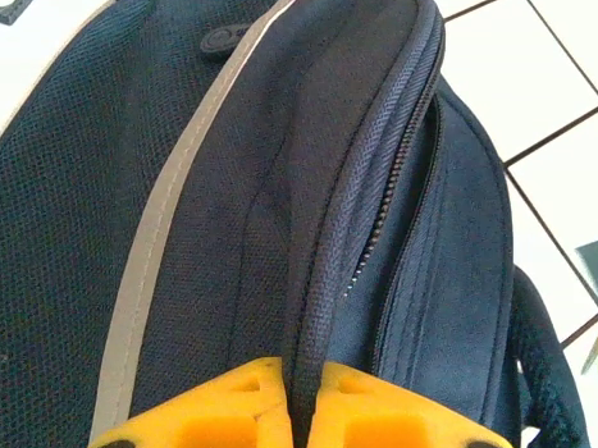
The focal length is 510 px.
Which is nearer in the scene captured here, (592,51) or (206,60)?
(206,60)

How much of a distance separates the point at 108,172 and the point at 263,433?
0.12 metres

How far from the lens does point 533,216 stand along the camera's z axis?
0.992 ft

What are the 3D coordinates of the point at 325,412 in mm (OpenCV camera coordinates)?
(4, 27, 72)

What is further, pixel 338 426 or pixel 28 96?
pixel 28 96

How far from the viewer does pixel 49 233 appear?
152 mm

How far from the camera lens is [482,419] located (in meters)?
0.17

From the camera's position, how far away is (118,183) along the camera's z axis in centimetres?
15.7

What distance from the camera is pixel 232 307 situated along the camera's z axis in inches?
4.81

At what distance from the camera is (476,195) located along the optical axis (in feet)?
0.63

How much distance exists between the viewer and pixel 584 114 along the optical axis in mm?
334

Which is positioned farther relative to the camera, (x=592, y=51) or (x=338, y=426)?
(x=592, y=51)

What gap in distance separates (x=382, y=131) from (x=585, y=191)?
28.0cm

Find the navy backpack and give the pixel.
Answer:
[263, 150]

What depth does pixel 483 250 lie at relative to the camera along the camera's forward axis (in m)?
0.18

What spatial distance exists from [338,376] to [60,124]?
0.13 meters

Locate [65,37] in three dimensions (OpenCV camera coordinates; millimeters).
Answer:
(-88, -71, 186)

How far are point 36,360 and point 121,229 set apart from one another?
43 millimetres
